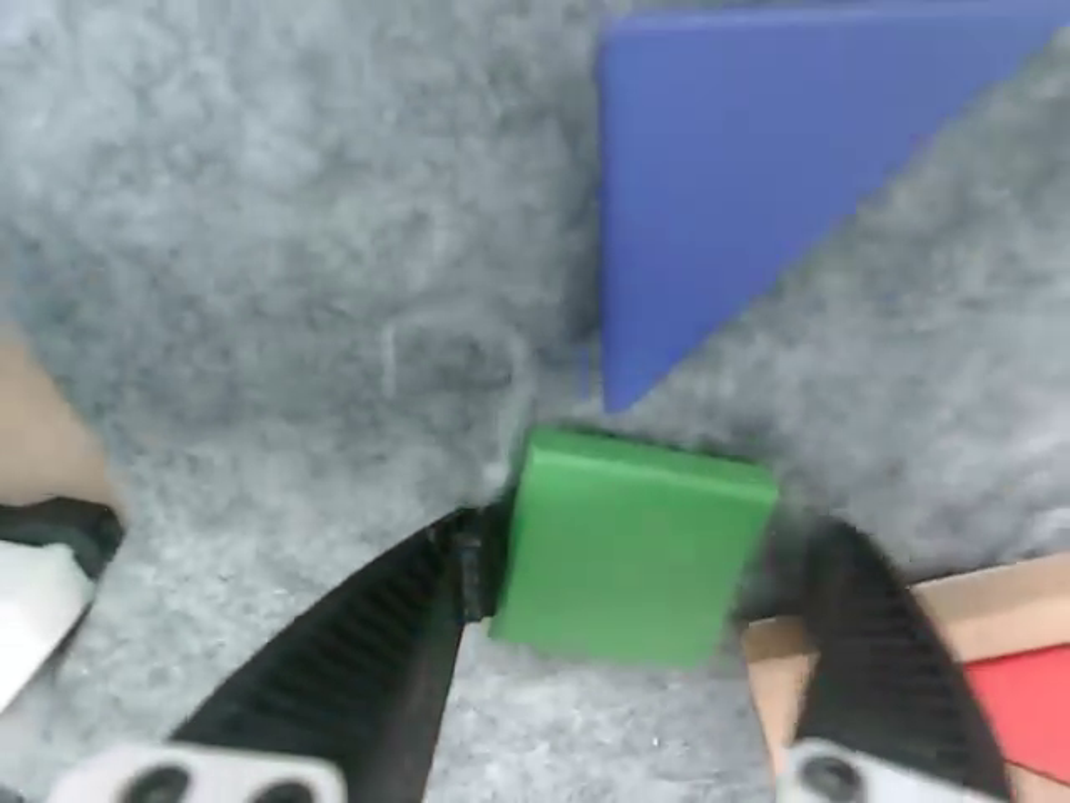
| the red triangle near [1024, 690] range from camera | 11.9cm |
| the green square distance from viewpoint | 10.6cm |
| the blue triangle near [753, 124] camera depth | 7.9cm |
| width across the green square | 3.3cm |
